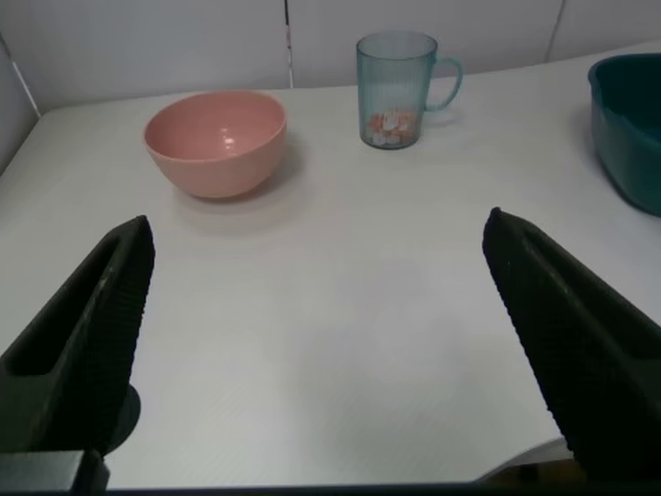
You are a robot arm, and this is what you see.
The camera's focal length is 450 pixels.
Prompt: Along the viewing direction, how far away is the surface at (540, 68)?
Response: From where the picture was taken, the surface at (540, 68) is about 675mm away.

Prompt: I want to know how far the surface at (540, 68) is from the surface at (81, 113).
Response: Straight-line distance, the surface at (540, 68) to the surface at (81, 113): 684mm.

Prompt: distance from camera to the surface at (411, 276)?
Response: The surface at (411, 276) is at a depth of 386mm.

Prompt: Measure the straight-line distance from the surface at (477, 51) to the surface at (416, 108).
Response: The vector from the surface at (477, 51) to the surface at (416, 108) has a length of 275mm.

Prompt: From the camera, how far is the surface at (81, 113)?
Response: The camera is separated from the surface at (81, 113) by 638mm.

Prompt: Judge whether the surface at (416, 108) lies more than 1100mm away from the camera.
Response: no

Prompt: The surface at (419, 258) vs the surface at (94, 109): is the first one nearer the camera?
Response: yes

